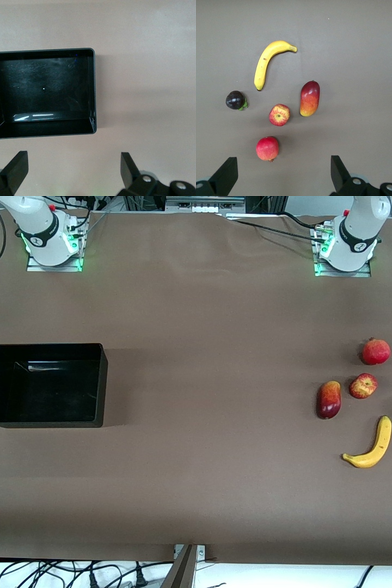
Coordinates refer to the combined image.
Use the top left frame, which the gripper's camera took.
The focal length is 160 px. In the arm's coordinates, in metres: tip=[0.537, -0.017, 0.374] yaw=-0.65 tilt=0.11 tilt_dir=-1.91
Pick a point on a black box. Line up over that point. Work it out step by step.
Black box: pixel (36, 94)
Spot straight below the gripper: (78, 91)
Offset right in the image ≈ -0.141 m
Offset up in the image ≈ -0.006 m
Image right, in the arm's axes = (cos(yaw), sin(yaw)) = (cos(-0.65), sin(-0.65)) = (0.796, -0.605)
Image up, in the arm's axes = (-sin(yaw), cos(yaw)) = (0.605, 0.796)
Move = offset right · image right + offset up · image up = -0.141 · (0.796, -0.605) + (-0.006) · (0.605, 0.796) = (-0.116, 0.081) m
Goal = tip + move = (0.537, -0.017) + (-0.116, 0.081) = (0.421, 0.064) m
Distance to move = √((-0.116)² + 0.081²) = 0.141 m
Lined up before moving (within 0.02 m)? 0.141 ≥ 0.02, so no
